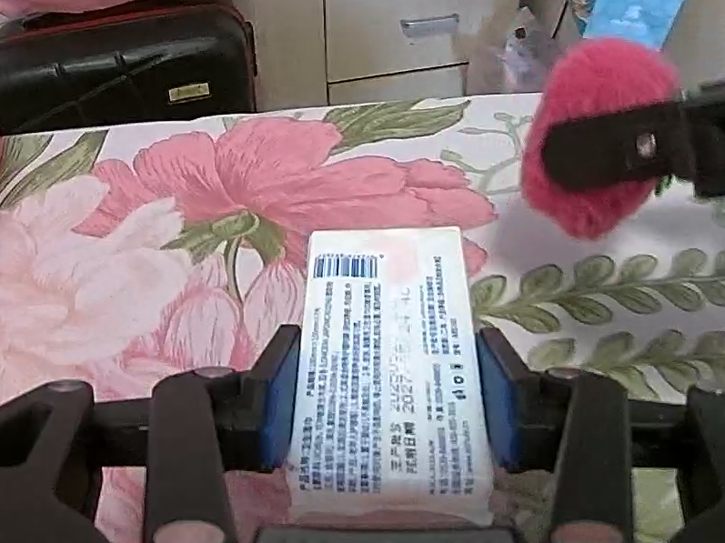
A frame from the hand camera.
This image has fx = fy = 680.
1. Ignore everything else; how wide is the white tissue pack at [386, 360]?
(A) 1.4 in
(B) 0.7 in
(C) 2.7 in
A
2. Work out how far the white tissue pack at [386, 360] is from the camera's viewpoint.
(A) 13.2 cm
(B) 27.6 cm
A
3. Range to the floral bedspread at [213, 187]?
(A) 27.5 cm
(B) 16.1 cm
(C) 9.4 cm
A
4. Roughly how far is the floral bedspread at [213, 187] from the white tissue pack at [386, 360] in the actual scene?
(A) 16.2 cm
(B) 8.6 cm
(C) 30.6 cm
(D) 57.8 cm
A
